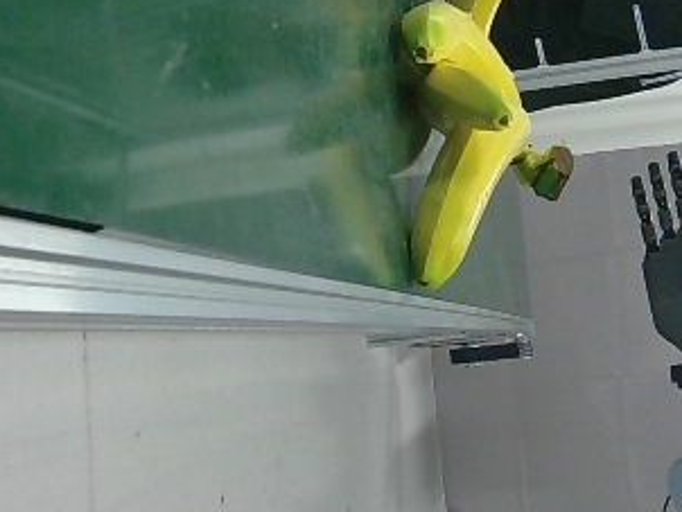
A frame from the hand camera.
Please estimate how far the spot at pixel column 610, row 504 lies from the bananas at column 459, row 113. (in meters)
Answer:
1.163 metres
If you measured from the camera, would the spot at pixel column 7, row 368 or the bananas at column 459, row 113 be closer?
Answer:
The spot at pixel column 7, row 368
Do you think the spot at pixel column 125, row 219 or the spot at pixel column 610, row 504 is closer to the camera?
Answer:
The spot at pixel column 125, row 219
